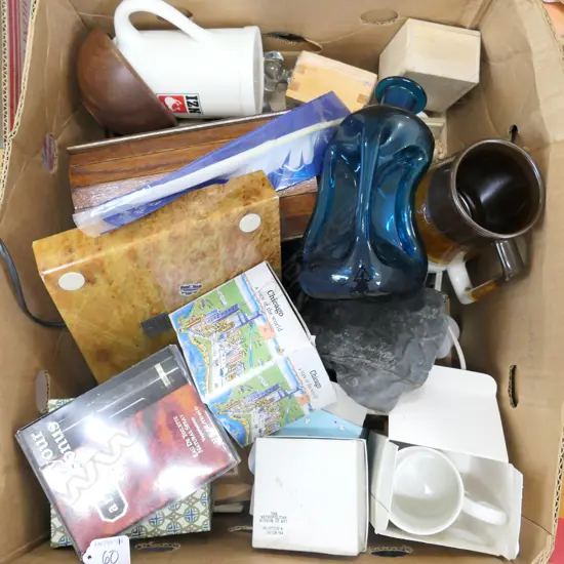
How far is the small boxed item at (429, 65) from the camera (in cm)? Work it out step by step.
Endpoints: (378, 65), (479, 65)
Physical span ≈ 9.9 cm
Span in the image = 479 - 378 = 101 px
Focal length ≈ 690 px
Depth = focal length · physical span / span in the image = 690 · 9.9 / 101 = 67.6 cm
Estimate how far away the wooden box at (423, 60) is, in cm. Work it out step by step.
Endpoints: (378, 65), (479, 65)
Physical span ≈ 9.9 cm
Span in the image = 479 - 378 = 101 px
Depth = focal length · physical span / span in the image = 690 · 9.9 / 101 = 67.6 cm
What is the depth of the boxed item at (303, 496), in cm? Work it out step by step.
Endpoints: (312, 438), (312, 553)
Physical span ≈ 11.2 cm
Span in the image = 553 - 438 = 115 px
Depth = focal length · physical span / span in the image = 690 · 11.2 / 115 = 67.2 cm
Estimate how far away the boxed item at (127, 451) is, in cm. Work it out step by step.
Endpoints: (47, 497), (207, 406)
Physical span ≈ 17.7 cm
Span in the image = √((207 - 47)² + (497 - 406)²) = 184 px
Depth = focal length · physical span / span in the image = 690 · 17.7 / 184 = 66.4 cm
